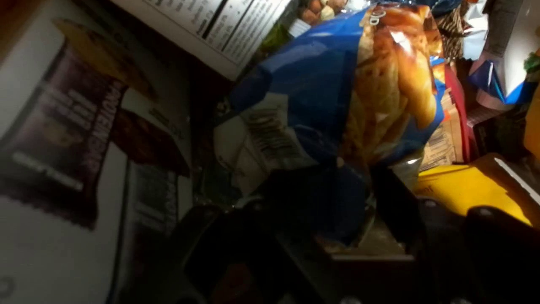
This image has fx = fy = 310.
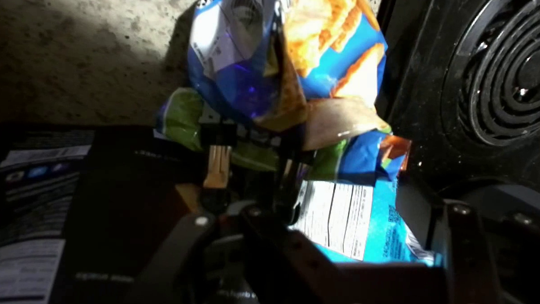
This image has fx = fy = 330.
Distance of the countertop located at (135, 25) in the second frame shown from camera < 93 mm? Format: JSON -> {"estimate": false}
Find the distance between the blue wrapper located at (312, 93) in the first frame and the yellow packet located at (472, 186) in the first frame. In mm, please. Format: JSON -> {"estimate_mm": 169}
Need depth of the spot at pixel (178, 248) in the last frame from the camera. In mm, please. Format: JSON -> {"estimate_mm": 102}
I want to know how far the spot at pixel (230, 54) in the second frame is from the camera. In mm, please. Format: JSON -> {"estimate_mm": 166}
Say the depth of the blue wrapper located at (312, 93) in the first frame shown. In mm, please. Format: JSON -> {"estimate_mm": 132}
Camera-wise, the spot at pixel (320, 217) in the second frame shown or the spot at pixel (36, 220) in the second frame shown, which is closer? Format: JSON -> {"estimate": "spot at pixel (36, 220) in the second frame shown"}
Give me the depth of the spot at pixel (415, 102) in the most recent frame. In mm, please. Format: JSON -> {"estimate_mm": 296}
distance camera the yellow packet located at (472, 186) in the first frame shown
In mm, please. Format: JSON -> {"estimate_mm": 228}
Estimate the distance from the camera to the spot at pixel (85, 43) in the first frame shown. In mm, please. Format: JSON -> {"estimate_mm": 129}
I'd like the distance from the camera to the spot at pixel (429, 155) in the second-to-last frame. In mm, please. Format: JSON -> {"estimate_mm": 270}
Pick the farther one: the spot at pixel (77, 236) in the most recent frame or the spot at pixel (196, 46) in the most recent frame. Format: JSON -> {"estimate": "spot at pixel (196, 46) in the most recent frame"}
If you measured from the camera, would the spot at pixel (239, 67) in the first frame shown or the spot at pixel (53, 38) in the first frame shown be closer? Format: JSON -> {"estimate": "spot at pixel (53, 38) in the first frame shown"}
